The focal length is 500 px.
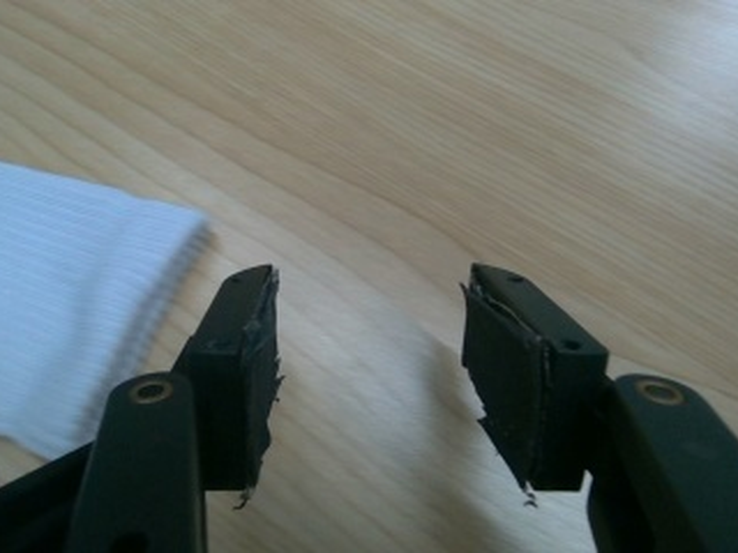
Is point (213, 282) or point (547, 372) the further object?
point (213, 282)

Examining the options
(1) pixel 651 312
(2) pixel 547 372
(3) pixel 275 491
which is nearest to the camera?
(2) pixel 547 372

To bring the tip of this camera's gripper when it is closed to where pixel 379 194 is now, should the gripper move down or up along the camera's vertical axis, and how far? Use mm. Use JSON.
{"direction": "up", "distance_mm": 31}

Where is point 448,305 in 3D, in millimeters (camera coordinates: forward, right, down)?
(135, 21, 8)

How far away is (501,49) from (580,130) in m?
0.04

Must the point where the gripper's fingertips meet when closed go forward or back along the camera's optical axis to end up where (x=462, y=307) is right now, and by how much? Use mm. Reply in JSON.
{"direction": "forward", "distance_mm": 22}

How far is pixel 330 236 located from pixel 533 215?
0.06 metres

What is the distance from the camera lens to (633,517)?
0.07 metres

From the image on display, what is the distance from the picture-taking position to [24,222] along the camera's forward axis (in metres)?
0.14

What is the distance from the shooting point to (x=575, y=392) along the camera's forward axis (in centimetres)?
7.3

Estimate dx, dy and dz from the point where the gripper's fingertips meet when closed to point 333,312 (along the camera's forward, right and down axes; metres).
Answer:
(0.021, -0.009, 0.003)

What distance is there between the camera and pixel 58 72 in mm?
168

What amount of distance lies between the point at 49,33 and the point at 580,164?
0.630ft

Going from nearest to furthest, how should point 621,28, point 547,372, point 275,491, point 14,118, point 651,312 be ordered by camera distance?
point 547,372 < point 275,491 < point 651,312 < point 14,118 < point 621,28

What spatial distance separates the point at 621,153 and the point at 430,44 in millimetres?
73

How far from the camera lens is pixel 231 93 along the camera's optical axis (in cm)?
16.5

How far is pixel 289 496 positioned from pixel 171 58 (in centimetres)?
15.0

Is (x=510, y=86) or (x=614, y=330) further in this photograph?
(x=510, y=86)

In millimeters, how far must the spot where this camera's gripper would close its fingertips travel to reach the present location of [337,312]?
22

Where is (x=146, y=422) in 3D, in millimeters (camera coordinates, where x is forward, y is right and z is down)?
(59, -27, 18)

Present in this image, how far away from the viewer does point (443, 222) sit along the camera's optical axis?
0.478 feet

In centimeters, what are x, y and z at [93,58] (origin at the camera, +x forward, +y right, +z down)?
(17.1, -9.9, -7.8)

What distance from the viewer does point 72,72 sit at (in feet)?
0.55

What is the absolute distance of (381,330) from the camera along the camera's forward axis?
0.431 ft

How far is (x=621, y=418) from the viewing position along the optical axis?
0.07 metres

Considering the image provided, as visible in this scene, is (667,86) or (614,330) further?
(667,86)

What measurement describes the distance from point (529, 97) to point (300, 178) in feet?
0.26
